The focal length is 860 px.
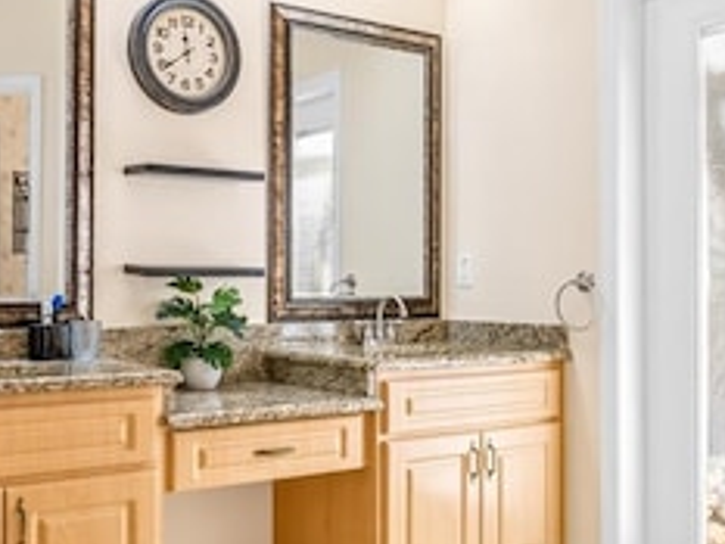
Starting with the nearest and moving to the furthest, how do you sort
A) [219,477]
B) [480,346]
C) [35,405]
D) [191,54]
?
1. [35,405]
2. [219,477]
3. [191,54]
4. [480,346]

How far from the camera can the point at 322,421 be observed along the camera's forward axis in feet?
8.08

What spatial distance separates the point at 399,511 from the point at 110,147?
1.41 meters

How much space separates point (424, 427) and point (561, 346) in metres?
0.63

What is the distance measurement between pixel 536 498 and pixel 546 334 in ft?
1.82

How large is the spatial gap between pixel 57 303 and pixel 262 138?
36.7 inches

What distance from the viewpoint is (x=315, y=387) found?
2.69m

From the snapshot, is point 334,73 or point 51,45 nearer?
point 51,45

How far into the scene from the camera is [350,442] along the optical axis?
2518 mm

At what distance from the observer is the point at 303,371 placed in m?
2.74

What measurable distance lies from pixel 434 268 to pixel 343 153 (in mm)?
593

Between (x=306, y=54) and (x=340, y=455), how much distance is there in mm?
1407

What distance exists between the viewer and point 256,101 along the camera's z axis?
2.91m

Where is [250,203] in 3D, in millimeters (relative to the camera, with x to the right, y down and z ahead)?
(-397, -231, 2876)

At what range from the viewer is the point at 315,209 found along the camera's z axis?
9.88 feet

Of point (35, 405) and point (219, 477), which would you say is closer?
point (35, 405)

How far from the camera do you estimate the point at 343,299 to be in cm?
308

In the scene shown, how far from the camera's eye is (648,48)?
9.59 feet

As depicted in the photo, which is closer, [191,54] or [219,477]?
[219,477]

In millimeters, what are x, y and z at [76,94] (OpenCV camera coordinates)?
(-864, -529, 2460)

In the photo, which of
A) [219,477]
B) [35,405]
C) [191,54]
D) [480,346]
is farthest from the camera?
[480,346]

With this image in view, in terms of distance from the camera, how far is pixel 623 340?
113 inches

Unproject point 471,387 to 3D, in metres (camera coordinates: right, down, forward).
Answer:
(0.32, 0.37, 2.79)
